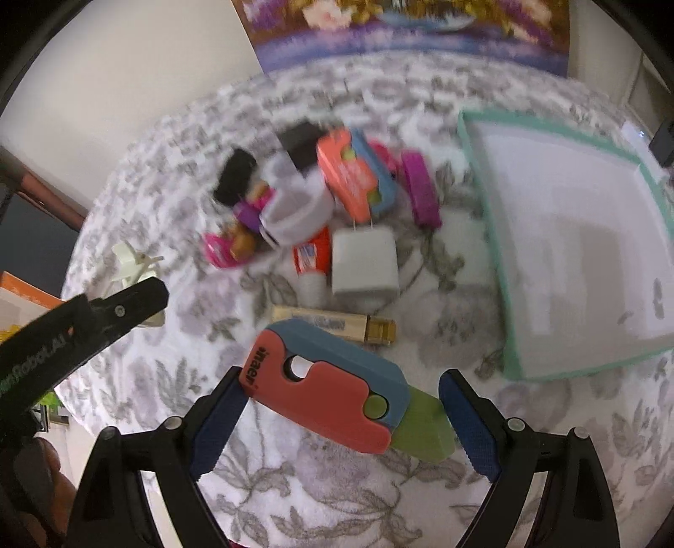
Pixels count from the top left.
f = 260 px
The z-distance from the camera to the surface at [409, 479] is 13 centimetres.
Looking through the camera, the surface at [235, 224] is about 19 centimetres away.
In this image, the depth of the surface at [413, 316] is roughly 17 centimetres.
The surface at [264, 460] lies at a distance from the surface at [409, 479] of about 10 centimetres.
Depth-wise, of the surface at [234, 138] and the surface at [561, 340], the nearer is the surface at [561, 340].
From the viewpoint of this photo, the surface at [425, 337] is 16 centimetres away.
